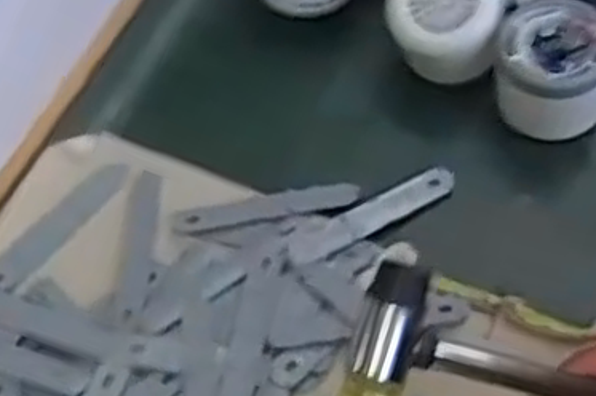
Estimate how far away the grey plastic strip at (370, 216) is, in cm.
52.6
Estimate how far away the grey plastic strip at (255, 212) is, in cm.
53.0
